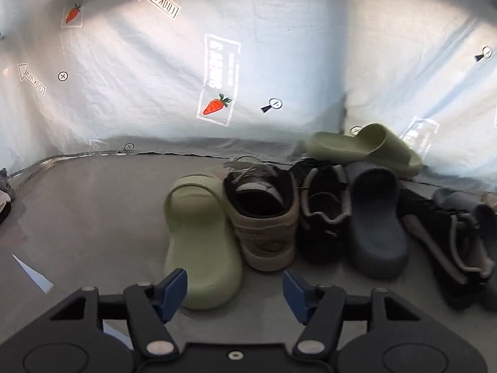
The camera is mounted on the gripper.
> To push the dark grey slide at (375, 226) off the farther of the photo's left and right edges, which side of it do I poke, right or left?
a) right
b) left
a
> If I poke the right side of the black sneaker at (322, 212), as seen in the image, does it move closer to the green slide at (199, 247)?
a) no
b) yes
b
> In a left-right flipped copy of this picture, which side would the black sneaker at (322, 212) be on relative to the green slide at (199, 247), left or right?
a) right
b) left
b
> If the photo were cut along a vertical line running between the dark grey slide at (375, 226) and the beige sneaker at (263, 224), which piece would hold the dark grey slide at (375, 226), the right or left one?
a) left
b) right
b
